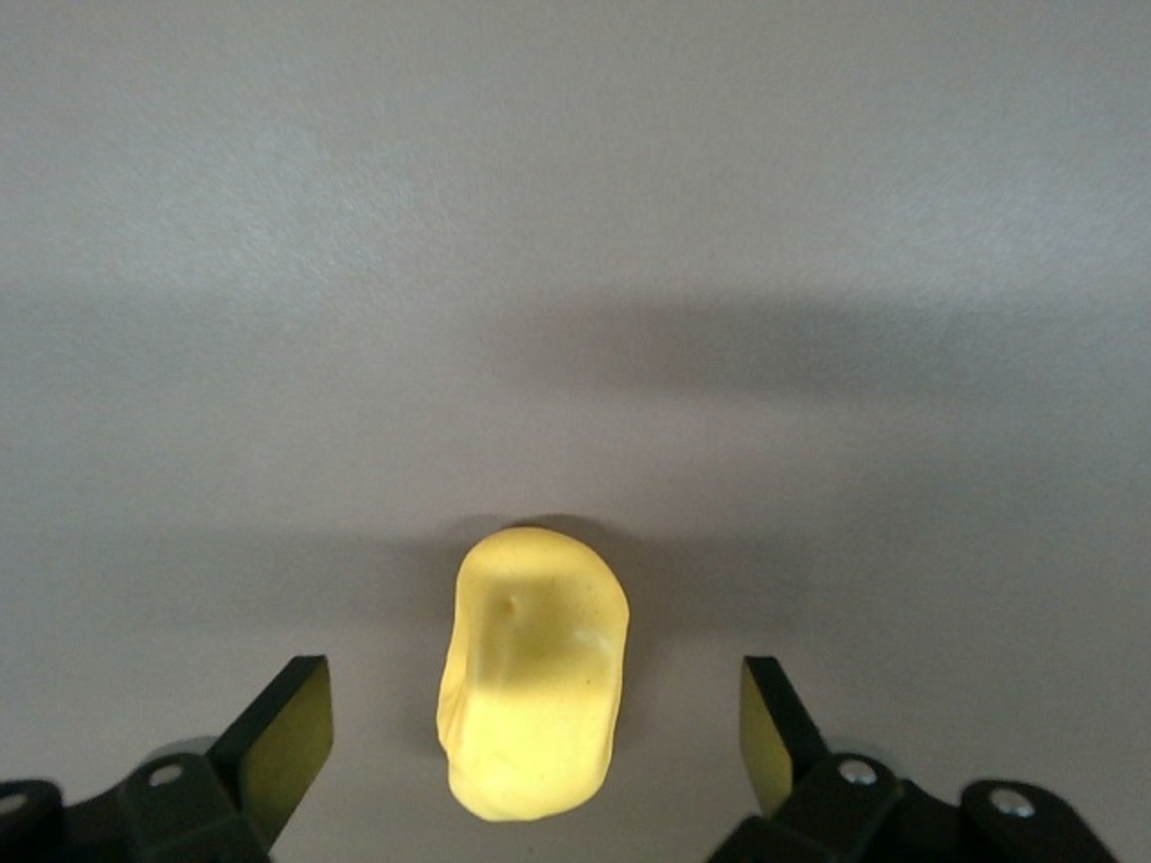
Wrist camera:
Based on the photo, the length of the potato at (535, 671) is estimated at three inches.
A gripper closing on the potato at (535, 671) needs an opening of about two inches.
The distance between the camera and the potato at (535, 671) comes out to seven inches.
